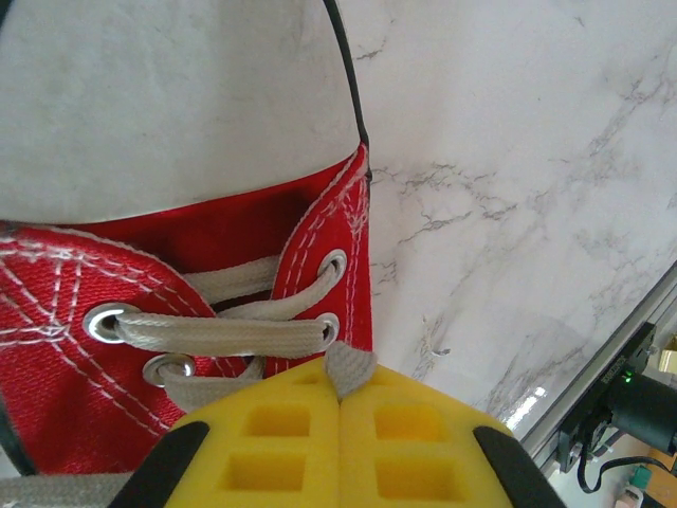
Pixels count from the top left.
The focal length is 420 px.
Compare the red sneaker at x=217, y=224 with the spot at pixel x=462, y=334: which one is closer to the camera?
red sneaker at x=217, y=224
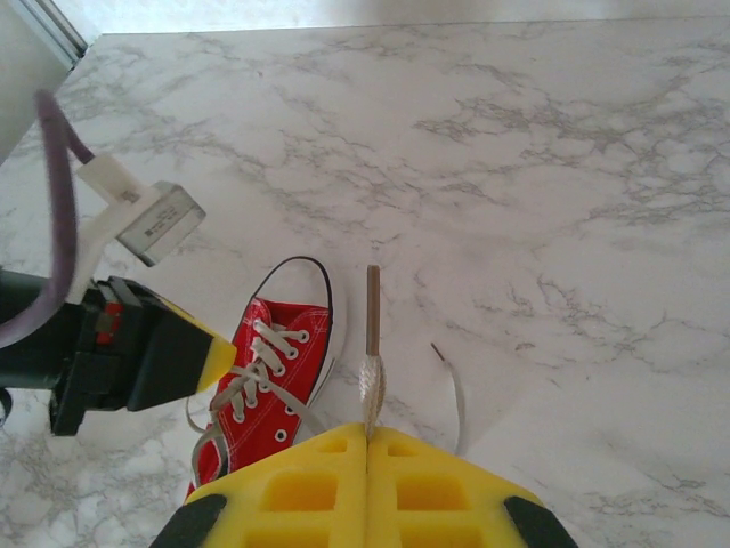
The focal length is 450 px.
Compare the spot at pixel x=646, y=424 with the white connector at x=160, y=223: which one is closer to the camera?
white connector at x=160, y=223
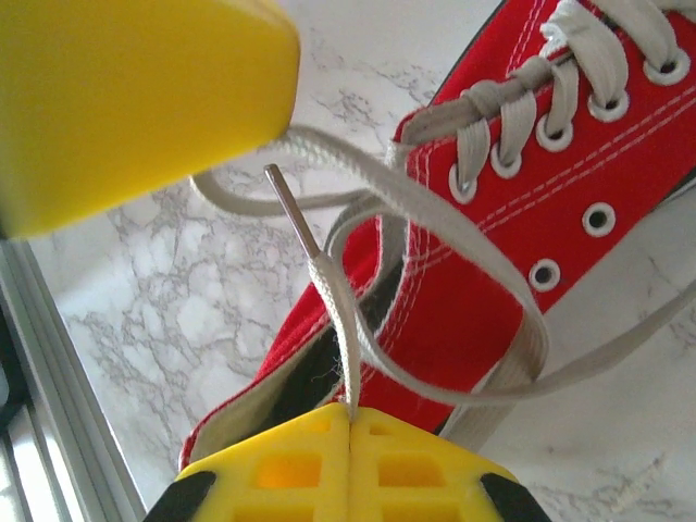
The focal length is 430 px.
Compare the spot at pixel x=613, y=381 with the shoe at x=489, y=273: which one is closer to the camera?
shoe at x=489, y=273
